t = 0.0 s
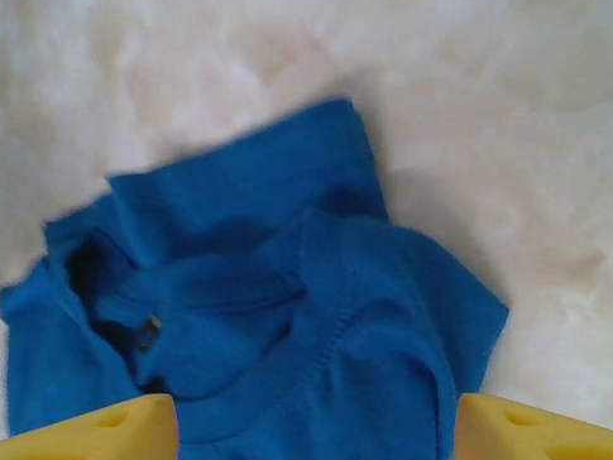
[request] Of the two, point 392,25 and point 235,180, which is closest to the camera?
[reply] point 392,25
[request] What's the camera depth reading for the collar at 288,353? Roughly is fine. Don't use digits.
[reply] one hundred sixty-eight millimetres
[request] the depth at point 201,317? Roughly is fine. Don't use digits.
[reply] one hundred eighty-six millimetres
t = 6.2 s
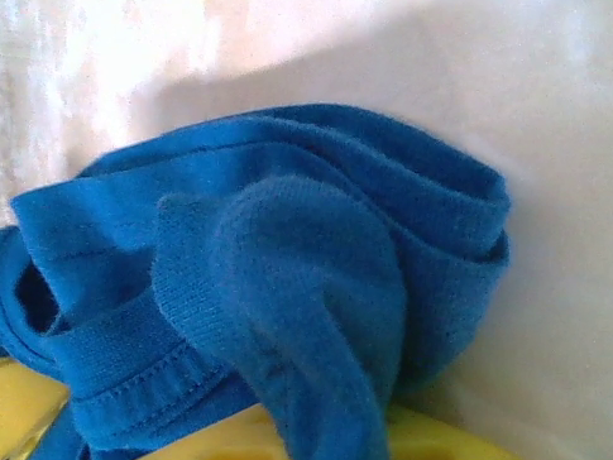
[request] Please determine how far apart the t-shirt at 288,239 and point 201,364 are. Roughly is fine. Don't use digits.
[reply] forty-six millimetres
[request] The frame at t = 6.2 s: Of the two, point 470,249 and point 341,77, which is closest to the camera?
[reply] point 470,249
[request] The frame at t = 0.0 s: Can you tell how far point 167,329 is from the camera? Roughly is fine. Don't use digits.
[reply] one hundred ninety-five millimetres
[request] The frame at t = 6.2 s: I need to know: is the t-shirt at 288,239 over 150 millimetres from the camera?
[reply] no
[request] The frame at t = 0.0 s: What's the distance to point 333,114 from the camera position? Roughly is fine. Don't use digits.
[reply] one hundred eighty-three millimetres
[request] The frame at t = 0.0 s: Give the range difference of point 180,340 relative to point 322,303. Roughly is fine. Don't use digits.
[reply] twenty-six millimetres
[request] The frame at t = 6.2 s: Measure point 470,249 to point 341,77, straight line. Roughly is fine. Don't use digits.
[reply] forty millimetres
